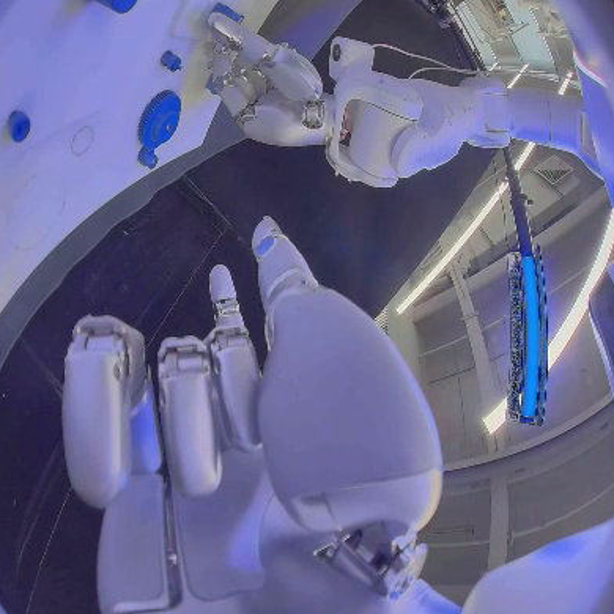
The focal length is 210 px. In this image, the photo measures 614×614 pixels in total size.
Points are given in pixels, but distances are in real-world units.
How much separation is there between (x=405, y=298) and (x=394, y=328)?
32.3cm

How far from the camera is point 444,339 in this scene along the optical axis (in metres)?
2.527

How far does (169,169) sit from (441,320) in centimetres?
314.5

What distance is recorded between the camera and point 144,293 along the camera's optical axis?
0.598 m

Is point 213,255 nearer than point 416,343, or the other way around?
point 213,255

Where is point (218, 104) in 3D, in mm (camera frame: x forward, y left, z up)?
(276, 140, 275)

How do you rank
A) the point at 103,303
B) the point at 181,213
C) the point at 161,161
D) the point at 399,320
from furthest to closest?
1. the point at 399,320
2. the point at 181,213
3. the point at 103,303
4. the point at 161,161

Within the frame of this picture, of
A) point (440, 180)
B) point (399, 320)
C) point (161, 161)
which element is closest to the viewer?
point (161, 161)

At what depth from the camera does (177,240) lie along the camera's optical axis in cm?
68.8

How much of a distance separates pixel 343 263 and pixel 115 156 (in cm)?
110.3

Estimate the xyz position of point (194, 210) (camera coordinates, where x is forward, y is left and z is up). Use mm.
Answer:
(735, 438, 313)

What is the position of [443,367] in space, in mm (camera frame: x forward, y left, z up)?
(2470, -1804, -617)

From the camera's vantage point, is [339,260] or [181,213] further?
[339,260]

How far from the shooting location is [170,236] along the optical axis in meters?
0.665

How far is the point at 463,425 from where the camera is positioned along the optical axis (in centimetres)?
197.0

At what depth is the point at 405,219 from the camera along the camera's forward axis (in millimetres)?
1100

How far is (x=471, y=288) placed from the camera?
249.1cm

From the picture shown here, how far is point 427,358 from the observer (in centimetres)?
264.0

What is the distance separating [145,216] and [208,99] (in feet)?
1.733

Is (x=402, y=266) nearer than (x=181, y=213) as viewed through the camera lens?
No

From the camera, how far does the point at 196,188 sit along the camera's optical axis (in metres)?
0.747

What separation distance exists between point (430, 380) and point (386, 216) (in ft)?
7.373

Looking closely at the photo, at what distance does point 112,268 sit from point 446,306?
3.330 meters
